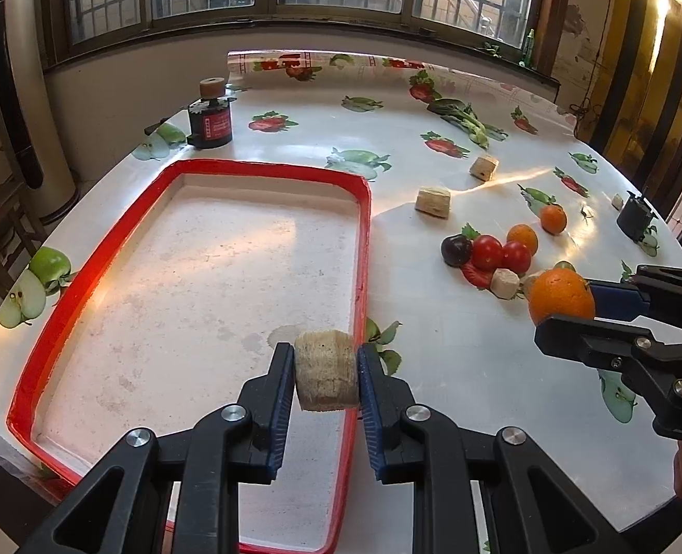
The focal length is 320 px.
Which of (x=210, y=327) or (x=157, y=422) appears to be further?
(x=210, y=327)

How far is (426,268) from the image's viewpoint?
267mm

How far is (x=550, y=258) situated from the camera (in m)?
0.299

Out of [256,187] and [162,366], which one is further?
[256,187]

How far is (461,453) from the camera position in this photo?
0.209ft

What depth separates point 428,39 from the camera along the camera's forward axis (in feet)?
3.423

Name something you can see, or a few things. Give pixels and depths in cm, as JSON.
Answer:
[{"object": "red-rimmed tray", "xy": [56, 316], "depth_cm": 15.5}, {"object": "beige cork-like block", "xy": [326, 369], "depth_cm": 10.7}, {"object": "leafy green vegetable", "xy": [465, 119], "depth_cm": 51.1}]

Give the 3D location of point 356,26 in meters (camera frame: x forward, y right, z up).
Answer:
(1.032, 0.082, 1.043)

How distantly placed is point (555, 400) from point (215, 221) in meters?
0.326

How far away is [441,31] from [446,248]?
1.389 m

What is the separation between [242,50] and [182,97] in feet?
1.304

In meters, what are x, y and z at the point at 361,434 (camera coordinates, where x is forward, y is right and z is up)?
(0.170, 0.013, -0.092)

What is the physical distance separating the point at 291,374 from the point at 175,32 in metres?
1.639

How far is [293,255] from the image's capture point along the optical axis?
10.06 inches

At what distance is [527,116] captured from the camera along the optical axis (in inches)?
24.99

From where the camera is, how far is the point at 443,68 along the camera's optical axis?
21.41 inches

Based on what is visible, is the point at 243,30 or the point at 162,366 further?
the point at 243,30

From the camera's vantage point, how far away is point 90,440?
132mm
